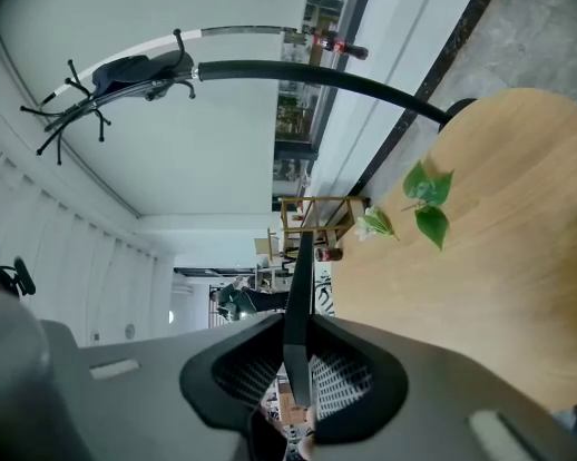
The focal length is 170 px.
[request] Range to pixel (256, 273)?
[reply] 295 centimeters
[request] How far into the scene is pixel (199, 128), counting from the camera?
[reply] 96 centimeters
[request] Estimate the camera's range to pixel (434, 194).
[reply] 26 centimeters
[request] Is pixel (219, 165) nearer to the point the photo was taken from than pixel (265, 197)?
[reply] Yes
